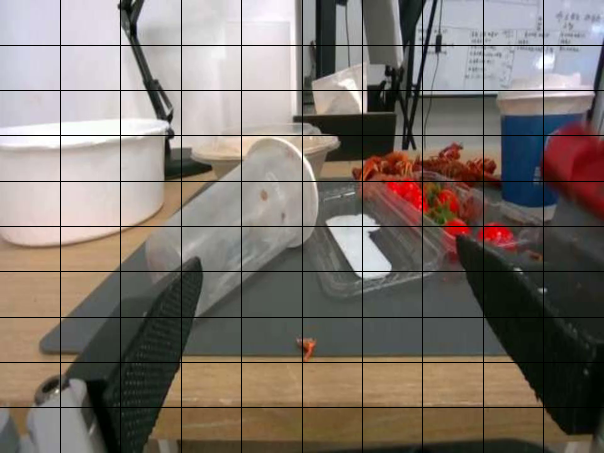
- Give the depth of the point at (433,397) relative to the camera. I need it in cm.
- 16.7 centimetres
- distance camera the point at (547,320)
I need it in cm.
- 7.5 centimetres
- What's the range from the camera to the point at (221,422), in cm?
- 17.0 centimetres
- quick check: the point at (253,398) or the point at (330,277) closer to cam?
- The point at (253,398)
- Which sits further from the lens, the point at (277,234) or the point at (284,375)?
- The point at (277,234)
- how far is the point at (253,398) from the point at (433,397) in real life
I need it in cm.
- 9.9 centimetres
